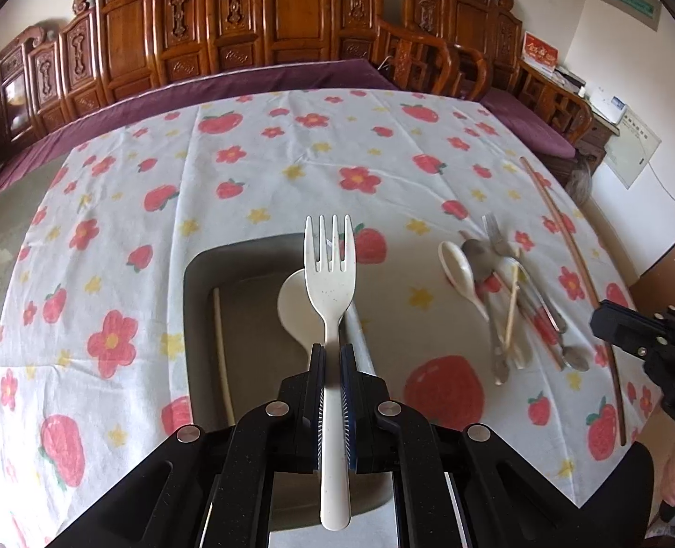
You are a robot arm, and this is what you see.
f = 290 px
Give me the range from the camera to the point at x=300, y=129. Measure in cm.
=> 41.9cm
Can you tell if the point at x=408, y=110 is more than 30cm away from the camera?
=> yes
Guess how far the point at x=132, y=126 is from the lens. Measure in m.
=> 0.427m
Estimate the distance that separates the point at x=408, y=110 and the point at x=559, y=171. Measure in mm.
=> 954mm
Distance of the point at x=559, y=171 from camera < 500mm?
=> no
